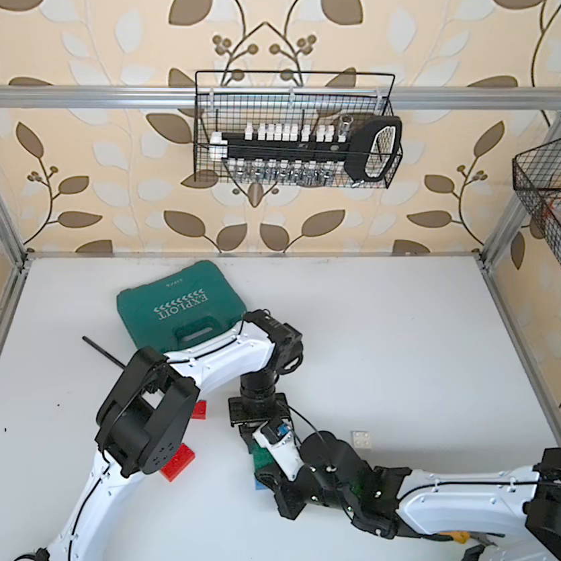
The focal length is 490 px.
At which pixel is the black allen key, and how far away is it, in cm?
(96, 347), 106.0 cm
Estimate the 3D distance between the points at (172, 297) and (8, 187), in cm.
45.1
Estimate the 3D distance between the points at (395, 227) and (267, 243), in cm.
31.0
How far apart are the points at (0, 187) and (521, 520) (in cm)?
112.5
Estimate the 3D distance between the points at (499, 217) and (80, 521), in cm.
110.6
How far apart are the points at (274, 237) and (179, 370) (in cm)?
71.1
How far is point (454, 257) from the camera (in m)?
1.223
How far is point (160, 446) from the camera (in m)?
0.566
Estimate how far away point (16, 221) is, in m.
1.198
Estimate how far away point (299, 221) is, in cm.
118.9
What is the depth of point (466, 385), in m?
1.016
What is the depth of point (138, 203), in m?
1.140
